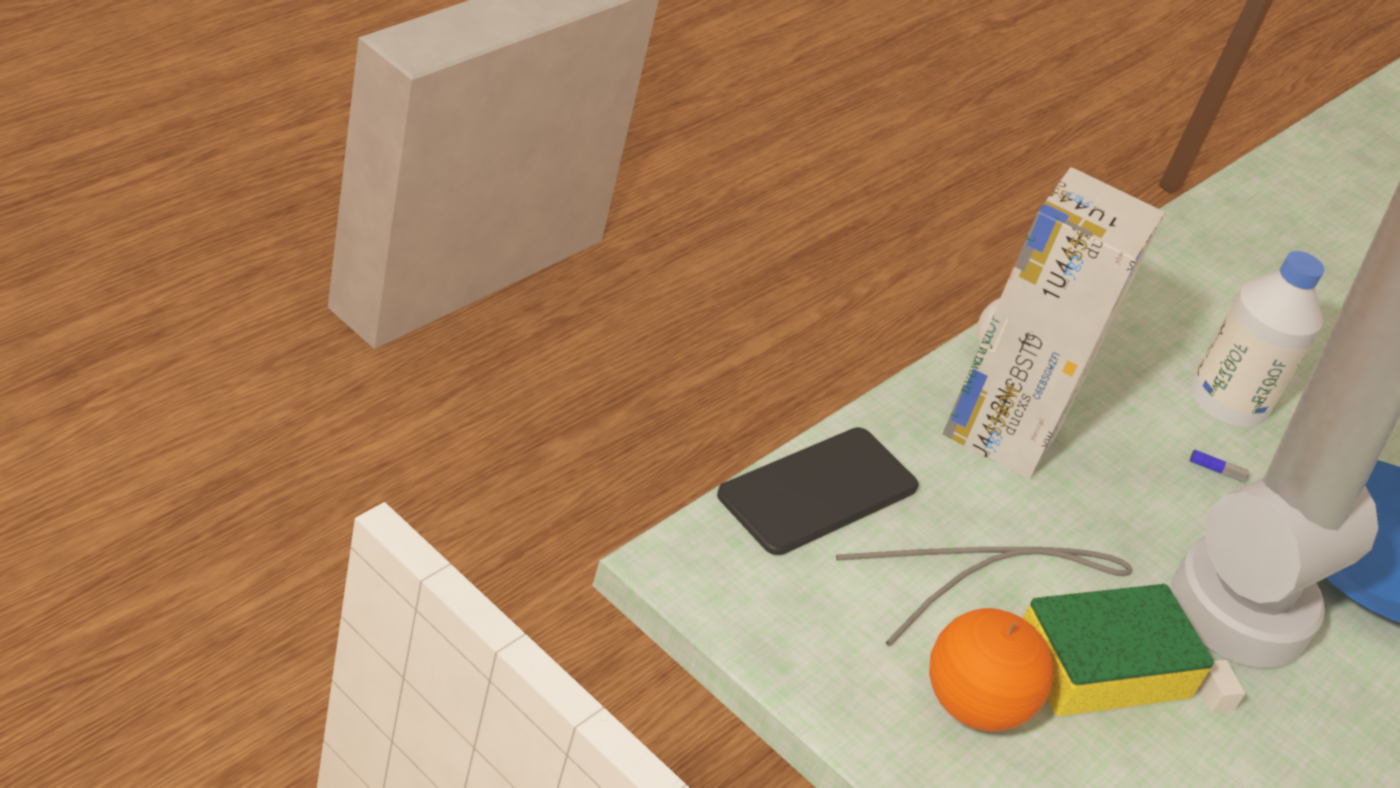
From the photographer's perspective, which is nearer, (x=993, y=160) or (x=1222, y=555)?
(x=1222, y=555)

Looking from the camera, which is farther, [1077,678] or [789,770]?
[789,770]

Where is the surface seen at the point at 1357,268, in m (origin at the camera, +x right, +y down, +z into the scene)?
(0.595, -0.114, 1.697)

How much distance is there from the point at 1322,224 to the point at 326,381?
138.5 cm

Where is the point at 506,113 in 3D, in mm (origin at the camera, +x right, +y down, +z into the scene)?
(-261, -379, 2532)

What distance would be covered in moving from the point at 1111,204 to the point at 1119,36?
8.633 feet

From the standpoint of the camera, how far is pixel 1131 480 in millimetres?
1415

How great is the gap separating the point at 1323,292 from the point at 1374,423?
0.505 meters

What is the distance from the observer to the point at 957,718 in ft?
3.884

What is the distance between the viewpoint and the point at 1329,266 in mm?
1689

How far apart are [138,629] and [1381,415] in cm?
152.6

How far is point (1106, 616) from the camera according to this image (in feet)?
4.092

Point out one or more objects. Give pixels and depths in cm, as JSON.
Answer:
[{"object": "battery", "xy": [1219, 465], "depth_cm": 143.6}]

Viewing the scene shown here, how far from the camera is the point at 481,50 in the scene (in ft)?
7.917

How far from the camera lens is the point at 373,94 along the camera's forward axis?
2.405 m

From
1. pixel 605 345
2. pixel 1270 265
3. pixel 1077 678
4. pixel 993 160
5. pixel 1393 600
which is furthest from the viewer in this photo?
pixel 993 160

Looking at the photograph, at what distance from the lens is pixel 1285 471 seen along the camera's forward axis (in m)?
1.228

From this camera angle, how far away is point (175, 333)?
2582mm
